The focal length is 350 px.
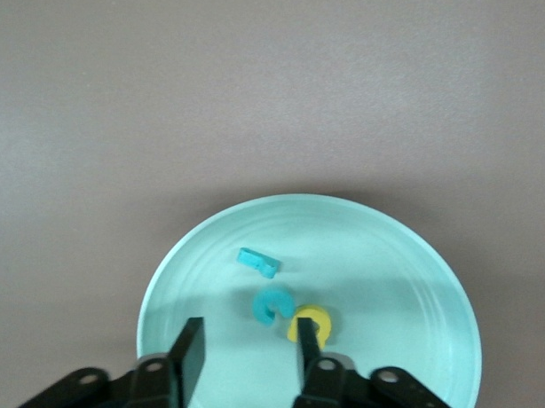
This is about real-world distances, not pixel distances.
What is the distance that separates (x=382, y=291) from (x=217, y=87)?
15.5cm

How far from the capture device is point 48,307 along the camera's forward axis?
237mm

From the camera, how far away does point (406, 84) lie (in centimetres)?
19.2

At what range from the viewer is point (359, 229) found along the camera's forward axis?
0.626ft

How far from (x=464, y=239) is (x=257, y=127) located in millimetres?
138

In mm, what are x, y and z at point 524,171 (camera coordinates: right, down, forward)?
(141, -18, 192)

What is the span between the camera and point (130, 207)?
220 mm

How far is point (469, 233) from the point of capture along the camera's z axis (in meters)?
0.20

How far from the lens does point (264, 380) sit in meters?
0.22

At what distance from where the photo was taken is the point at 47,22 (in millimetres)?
209

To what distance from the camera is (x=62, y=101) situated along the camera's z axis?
0.21 m

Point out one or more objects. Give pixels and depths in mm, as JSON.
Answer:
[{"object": "green plate", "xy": [427, 290], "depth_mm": 192}]

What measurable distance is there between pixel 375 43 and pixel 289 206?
10.2cm

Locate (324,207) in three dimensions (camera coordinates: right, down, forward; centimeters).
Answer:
(2.8, 0.2, 18.4)

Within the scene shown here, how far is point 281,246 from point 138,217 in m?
0.10

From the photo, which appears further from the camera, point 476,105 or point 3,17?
point 3,17

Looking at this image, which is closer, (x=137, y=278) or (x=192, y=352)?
(x=192, y=352)
